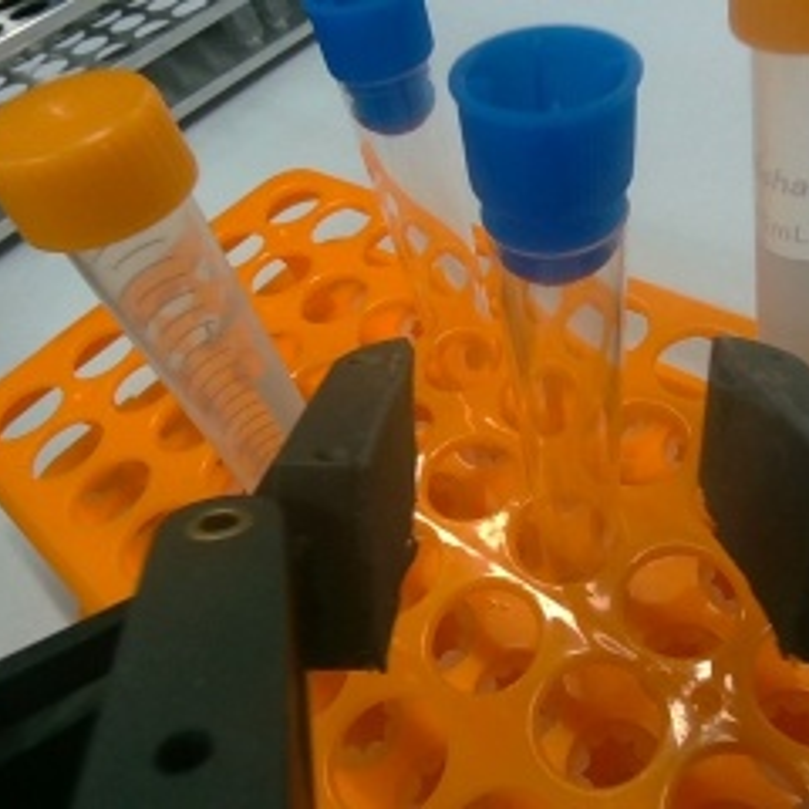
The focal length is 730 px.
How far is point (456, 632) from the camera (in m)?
0.123
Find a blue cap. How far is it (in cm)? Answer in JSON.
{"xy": [547, 79], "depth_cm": 6.6}
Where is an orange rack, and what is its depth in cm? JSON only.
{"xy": [594, 692], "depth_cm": 11.1}
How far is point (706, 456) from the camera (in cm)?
9.6
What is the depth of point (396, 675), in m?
0.116
